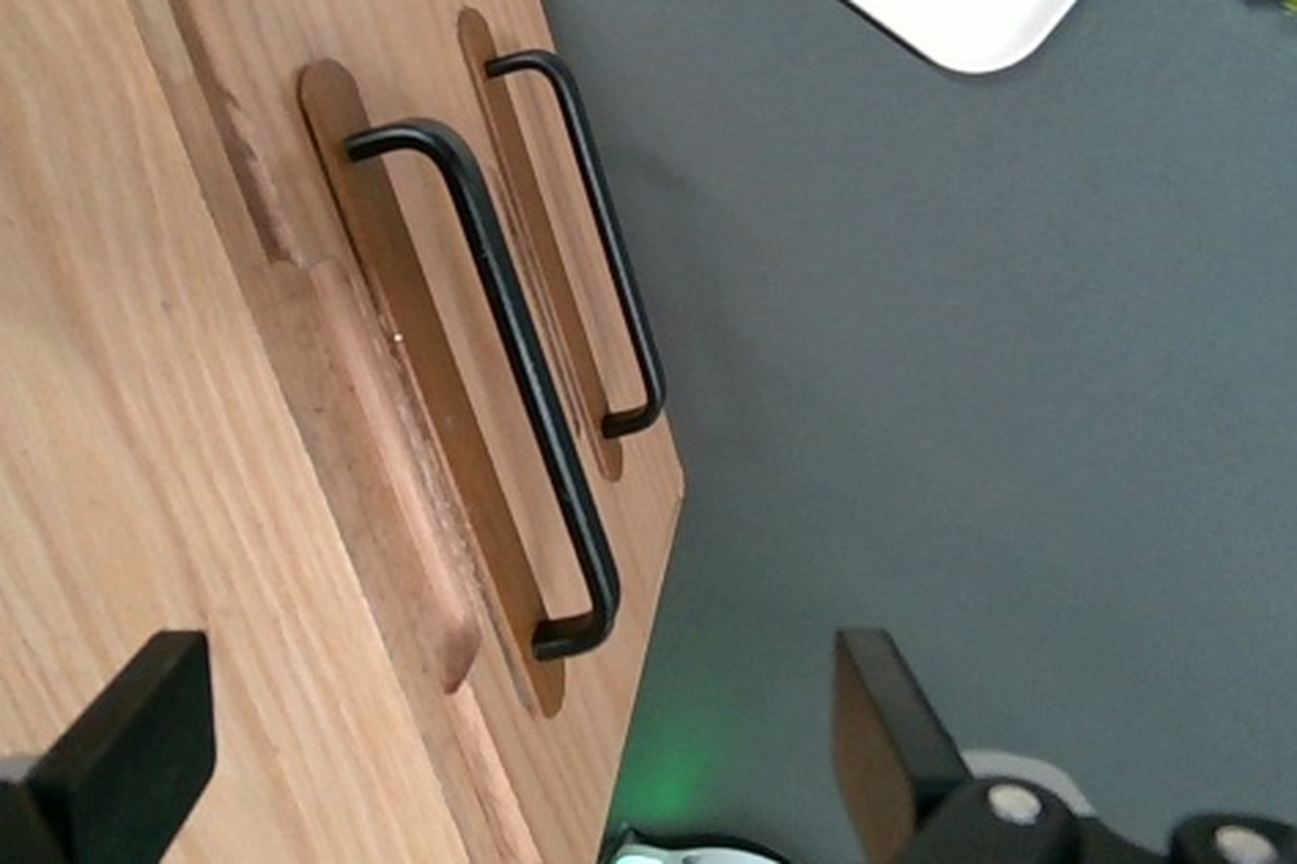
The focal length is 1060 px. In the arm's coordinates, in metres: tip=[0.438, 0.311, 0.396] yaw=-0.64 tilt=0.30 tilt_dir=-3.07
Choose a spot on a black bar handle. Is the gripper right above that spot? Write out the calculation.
Black bar handle: pixel (574, 634)
Going straight down, the gripper lands at: (743, 136)
Offset right in the image ≈ -0.026 m
Offset up in the image ≈ -0.101 m
Image right, in the arm's axes = (cos(yaw), sin(yaw)) = (cos(-0.64), sin(-0.64)) = (0.802, -0.597)
Image up, in the arm's axes = (-sin(yaw), cos(yaw)) = (0.597, 0.802)
Move = offset right × image right + offset up × image up = -0.026 × (0.802, -0.597) + (-0.101) × (0.597, 0.802) = (-0.081, -0.065) m
Target = tip + move = (0.438, 0.311) + (-0.081, -0.065) = (0.357, 0.246) m
Length of the move = √((-0.081)² + (-0.065)²) = 0.104 m
Lined up (within 0.02 m)? 0.104 ≥ 0.02, so no
